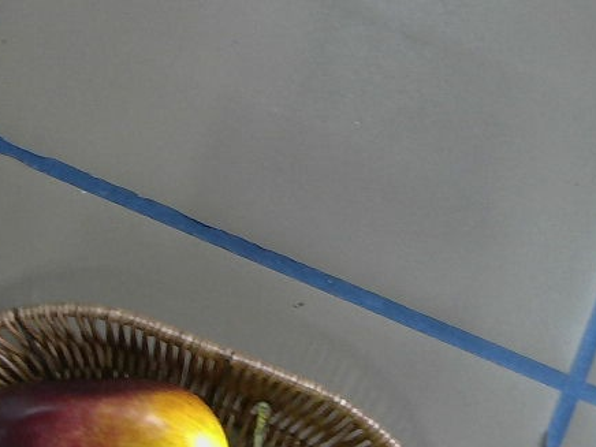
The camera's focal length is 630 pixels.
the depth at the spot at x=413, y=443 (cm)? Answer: 35.3 cm
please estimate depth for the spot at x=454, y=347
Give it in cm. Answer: 36.1 cm
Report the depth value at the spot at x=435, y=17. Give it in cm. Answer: 38.2 cm
